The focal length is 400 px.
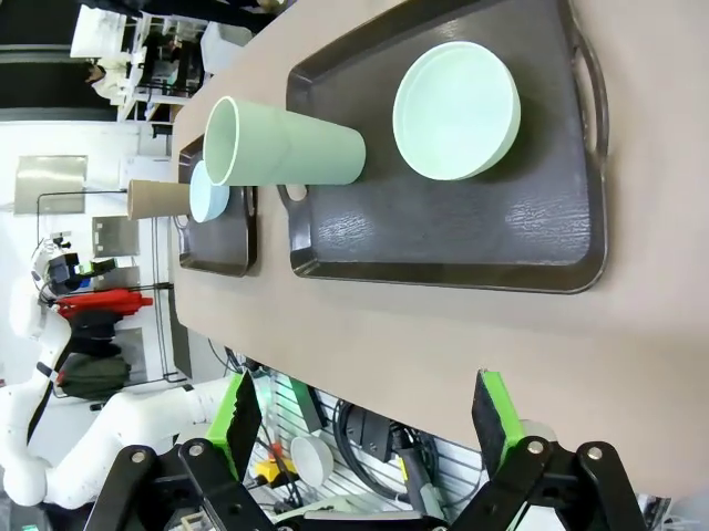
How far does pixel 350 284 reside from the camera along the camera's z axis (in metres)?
0.480

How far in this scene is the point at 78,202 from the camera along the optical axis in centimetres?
332.1

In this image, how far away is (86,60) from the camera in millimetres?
3056

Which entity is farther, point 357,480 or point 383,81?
point 357,480

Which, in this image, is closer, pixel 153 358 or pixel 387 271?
pixel 387 271

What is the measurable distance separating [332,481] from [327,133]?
710mm

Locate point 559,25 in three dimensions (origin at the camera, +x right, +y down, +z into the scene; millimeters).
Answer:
(163, -203, 256)

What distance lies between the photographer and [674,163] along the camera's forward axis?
0.212 m

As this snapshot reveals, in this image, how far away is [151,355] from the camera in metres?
3.957

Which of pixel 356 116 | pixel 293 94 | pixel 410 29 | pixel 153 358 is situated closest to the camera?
pixel 410 29

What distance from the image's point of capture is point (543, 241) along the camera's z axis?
295 mm

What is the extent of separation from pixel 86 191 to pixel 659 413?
174.81 inches

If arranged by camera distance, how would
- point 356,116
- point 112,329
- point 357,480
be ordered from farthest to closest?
point 112,329 > point 357,480 > point 356,116

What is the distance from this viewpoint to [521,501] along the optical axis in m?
0.075

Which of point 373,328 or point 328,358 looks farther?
point 328,358

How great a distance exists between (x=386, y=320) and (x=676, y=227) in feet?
0.999

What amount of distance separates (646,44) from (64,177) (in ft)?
14.537

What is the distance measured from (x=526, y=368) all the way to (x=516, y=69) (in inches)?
10.06

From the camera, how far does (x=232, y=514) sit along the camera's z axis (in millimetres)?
73

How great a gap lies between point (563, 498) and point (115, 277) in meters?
4.401

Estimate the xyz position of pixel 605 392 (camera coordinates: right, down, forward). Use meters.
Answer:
(0.190, 0.092, 0.263)

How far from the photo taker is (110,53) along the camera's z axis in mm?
2287

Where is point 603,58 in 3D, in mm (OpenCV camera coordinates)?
(187, -166, 238)
